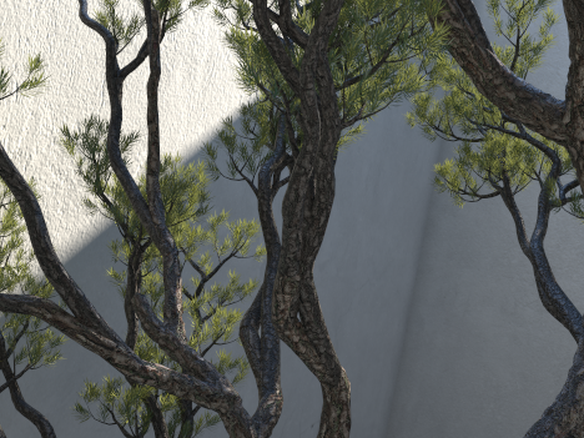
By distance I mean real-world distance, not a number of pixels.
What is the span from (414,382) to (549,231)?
94 centimetres

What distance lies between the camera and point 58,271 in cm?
187

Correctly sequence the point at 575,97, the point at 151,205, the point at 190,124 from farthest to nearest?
the point at 190,124 > the point at 151,205 > the point at 575,97

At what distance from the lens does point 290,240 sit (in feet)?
5.08

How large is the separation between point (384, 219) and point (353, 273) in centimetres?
32

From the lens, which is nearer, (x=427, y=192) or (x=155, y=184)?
(x=155, y=184)

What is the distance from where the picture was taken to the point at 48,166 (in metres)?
3.08

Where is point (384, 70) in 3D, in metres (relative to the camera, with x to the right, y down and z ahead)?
(0.15, -0.25, 1.83)

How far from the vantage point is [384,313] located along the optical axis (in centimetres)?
491

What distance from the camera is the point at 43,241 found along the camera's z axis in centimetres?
187

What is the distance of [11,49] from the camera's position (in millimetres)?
2920

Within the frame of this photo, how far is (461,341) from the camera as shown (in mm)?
4961

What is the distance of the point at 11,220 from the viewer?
107 inches

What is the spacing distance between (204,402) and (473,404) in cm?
308

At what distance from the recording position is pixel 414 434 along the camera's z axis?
16.5ft

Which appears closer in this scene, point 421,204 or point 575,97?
point 575,97

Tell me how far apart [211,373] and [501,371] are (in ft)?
9.96

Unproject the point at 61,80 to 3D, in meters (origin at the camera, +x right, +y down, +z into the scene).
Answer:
(-0.61, -0.37, 3.08)

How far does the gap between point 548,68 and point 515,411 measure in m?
1.55

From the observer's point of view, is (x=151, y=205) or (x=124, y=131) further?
(x=124, y=131)

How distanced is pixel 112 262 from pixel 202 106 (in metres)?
0.60

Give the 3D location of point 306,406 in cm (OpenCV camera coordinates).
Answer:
(6, 75, 444)

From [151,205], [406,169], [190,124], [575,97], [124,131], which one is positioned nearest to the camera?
[575,97]
